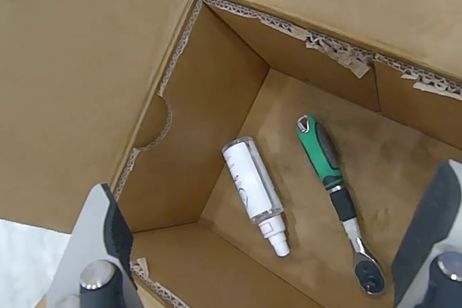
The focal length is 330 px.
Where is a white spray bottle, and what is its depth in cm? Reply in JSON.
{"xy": [253, 195], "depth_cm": 37.6}
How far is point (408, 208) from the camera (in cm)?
34.2
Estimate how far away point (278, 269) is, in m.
0.393
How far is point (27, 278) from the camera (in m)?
0.560
